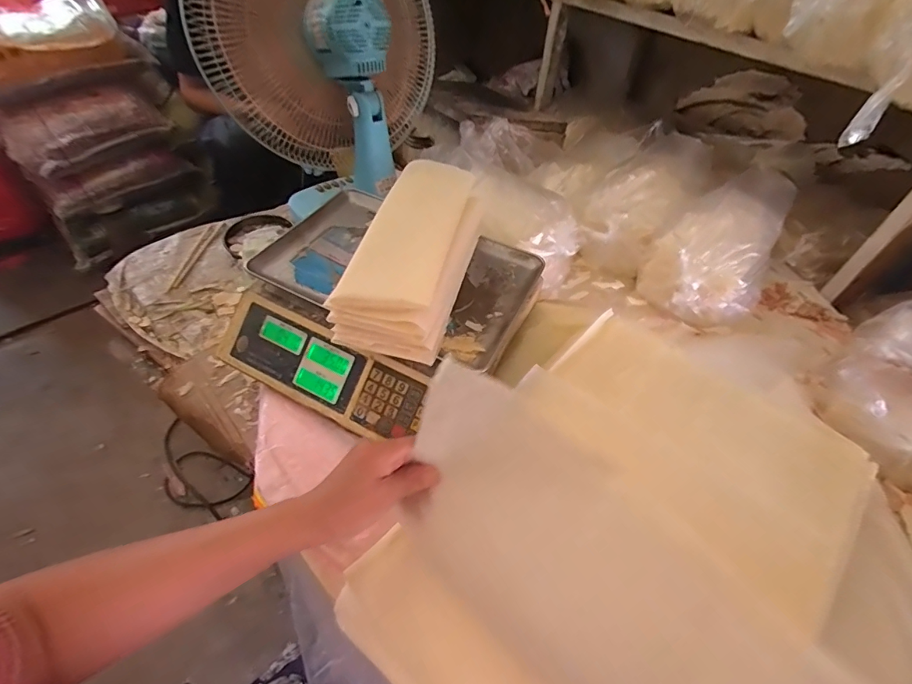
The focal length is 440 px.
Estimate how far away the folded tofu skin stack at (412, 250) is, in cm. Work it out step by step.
Edges: (440, 163), (372, 352)
Actual size ≈ 24.6 cm
Apparent size = √((440 − 372)² + (352 − 163)²) = 201 px
Distance from the camera = focal length × actual size ÷ apparent size = 440 × 24.6 ÷ 201 = 53.9 cm
